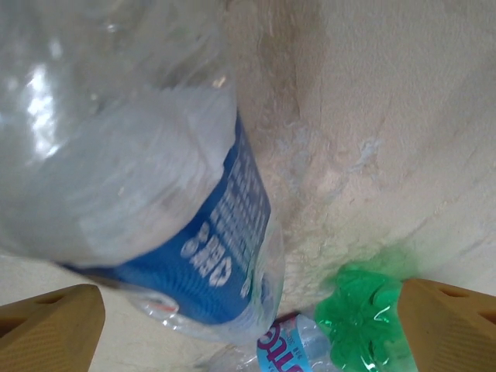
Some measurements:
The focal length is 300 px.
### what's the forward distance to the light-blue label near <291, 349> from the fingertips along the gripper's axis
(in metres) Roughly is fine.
Roughly 0.07 metres ahead of the tips.

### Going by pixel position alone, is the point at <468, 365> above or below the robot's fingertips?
The point at <468, 365> appears below the robot's fingertips in the 2D image.

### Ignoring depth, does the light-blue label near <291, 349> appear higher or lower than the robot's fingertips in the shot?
In the shot, the light-blue label near <291, 349> appears lower than the robot's fingertips.

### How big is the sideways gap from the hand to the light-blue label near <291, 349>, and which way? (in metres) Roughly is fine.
Best guess: 0.03 metres right.

